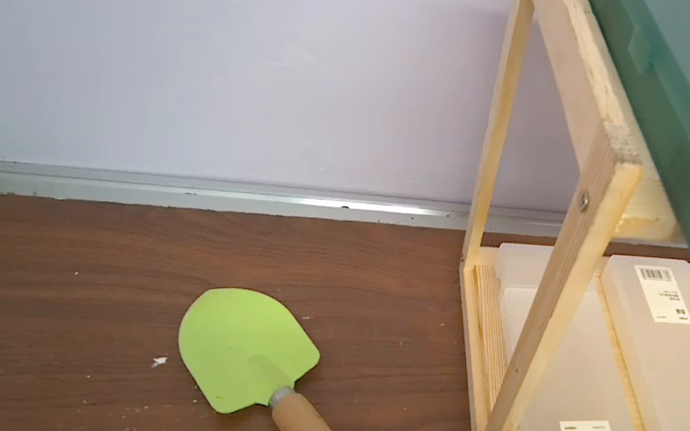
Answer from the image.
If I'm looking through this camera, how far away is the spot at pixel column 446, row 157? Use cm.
46.1 cm.

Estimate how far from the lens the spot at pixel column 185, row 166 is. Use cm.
50.3 cm.

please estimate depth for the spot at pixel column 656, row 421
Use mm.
257 mm.

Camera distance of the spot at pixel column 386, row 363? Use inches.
14.2 in.

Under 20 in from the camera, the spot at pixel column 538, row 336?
Yes.

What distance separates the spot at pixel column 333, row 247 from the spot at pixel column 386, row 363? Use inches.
4.4 in.

